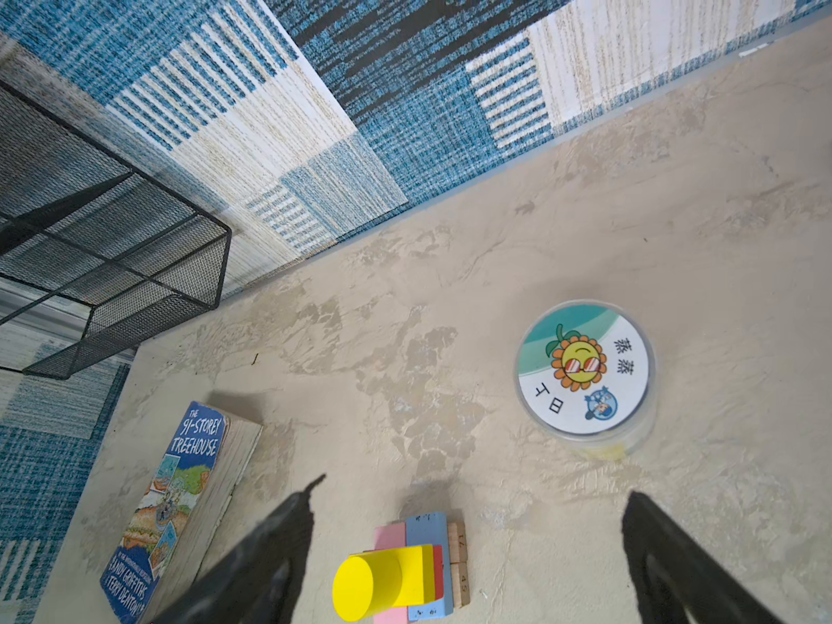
Should someone behind the camera, looking the same way, grab the printed lid with their right or left hand to avoid reaching across their body?

right

An arrow in the image starts at the printed lid and ends at the light blue block at (425,527). Ignoring vertical movement, which way does it point, right or left?

left

If the photo were rotated 90 degrees clockwise, which would be further right: the light blue block at (425,527) or the printed lid?

the printed lid

